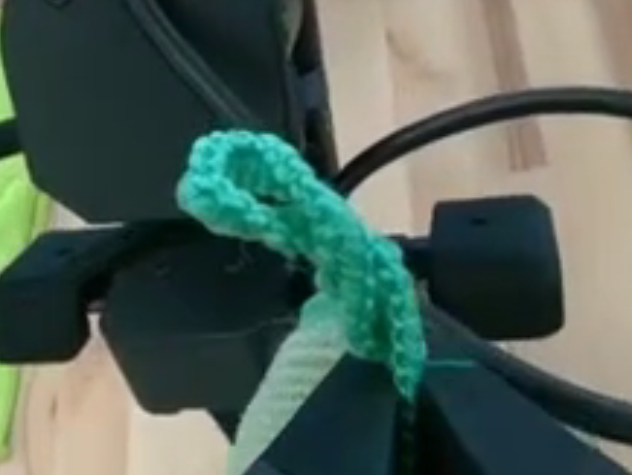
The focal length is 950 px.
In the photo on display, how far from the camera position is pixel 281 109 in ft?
0.64

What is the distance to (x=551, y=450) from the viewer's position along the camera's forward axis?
0.08 m

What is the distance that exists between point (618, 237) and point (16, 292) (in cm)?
37.4

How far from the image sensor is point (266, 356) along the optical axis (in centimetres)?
24.1

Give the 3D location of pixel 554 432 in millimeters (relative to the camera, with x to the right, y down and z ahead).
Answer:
(20, 16, 80)

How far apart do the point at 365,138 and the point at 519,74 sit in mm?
110

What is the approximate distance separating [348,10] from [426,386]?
0.59 m

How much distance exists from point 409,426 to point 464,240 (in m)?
0.20

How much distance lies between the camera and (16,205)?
23.85 inches

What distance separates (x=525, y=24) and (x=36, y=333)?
0.44 m

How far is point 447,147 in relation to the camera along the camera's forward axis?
598 millimetres

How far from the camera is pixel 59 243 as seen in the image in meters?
0.32

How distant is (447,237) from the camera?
0.945 ft

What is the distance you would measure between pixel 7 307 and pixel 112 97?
132mm

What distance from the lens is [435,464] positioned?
0.284ft

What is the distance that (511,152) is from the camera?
1.935ft

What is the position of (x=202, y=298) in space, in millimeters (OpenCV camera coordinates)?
(-29, 16, 241)

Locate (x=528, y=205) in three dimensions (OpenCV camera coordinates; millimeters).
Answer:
(67, -10, 300)
